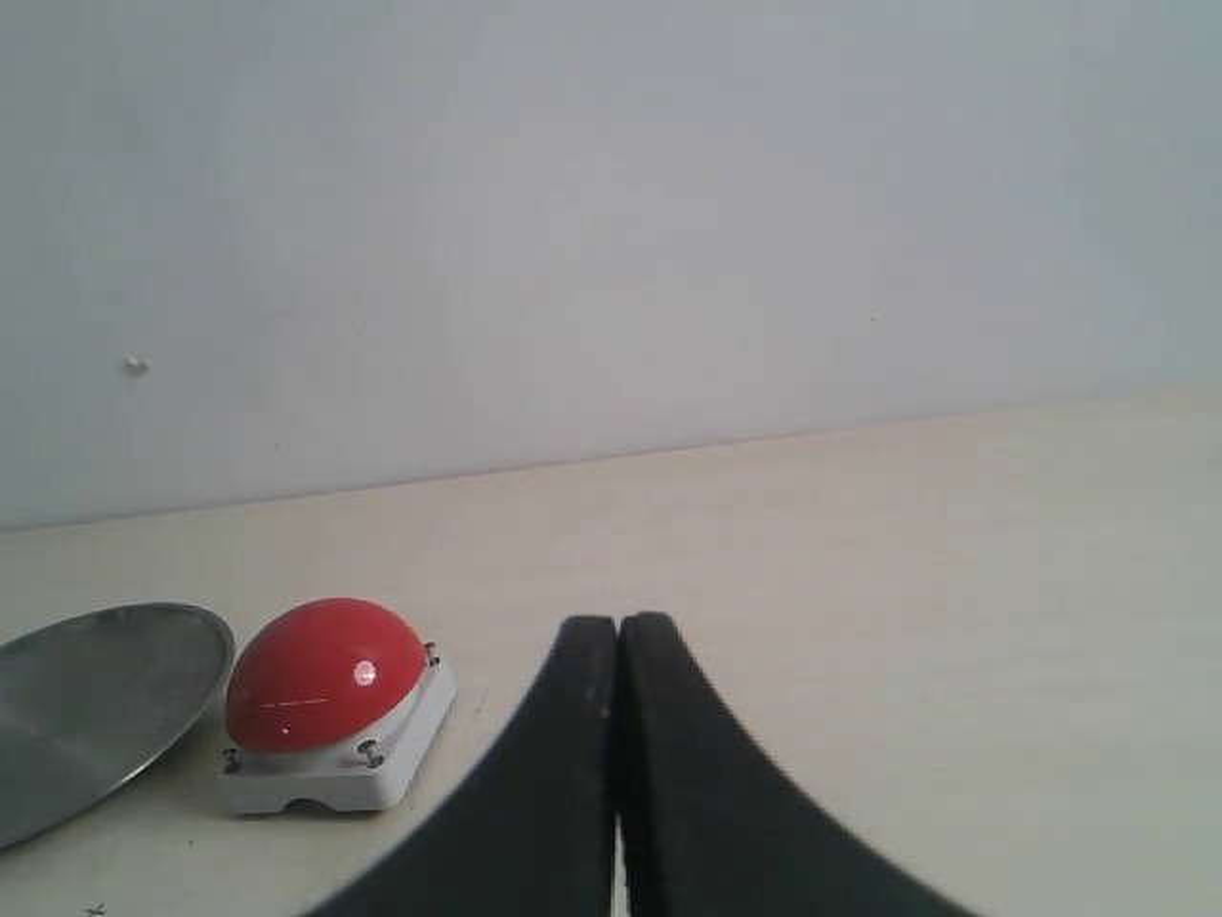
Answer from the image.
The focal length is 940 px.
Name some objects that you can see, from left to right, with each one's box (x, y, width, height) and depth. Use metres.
1. gray metal bowl: [0, 604, 233, 244]; 0.528 m
2. red dome push button: [221, 598, 233, 214]; 0.405 m

